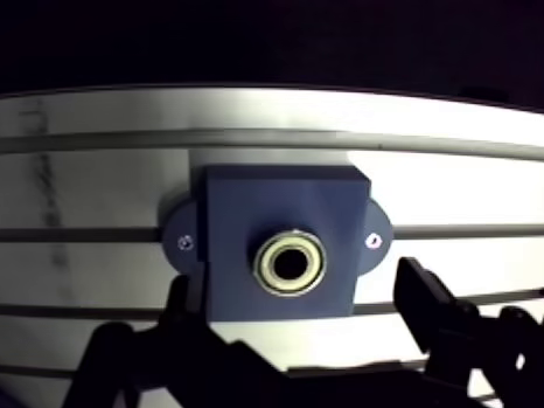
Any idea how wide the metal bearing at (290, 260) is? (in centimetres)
3.4
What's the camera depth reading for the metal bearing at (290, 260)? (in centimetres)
20.6
